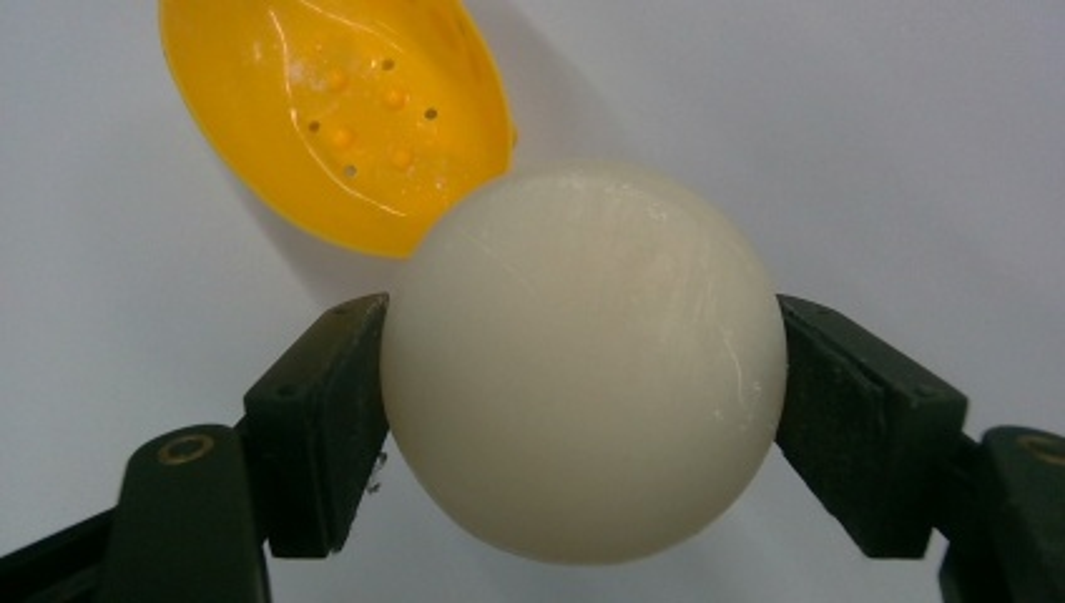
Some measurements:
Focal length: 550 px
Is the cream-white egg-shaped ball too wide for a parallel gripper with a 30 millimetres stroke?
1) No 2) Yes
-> 2
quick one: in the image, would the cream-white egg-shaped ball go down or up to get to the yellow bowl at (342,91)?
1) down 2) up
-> 2
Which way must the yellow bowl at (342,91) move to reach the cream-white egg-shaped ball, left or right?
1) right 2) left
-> 1
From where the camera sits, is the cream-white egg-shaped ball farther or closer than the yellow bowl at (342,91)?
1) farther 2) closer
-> 2
